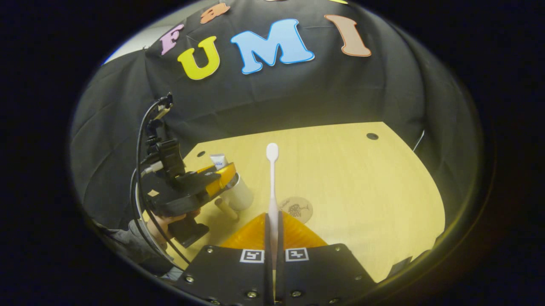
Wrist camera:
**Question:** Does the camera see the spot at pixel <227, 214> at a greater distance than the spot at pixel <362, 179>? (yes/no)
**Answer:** no

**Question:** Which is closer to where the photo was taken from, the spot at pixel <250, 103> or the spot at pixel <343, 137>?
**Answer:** spot at pixel <343, 137>

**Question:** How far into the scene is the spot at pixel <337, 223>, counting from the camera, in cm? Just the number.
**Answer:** 22.1

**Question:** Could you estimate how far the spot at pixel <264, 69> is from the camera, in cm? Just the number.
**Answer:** 54.4

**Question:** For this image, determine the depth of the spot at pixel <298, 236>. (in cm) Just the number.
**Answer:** 9.2

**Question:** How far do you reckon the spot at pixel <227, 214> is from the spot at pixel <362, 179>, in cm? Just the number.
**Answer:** 33.3

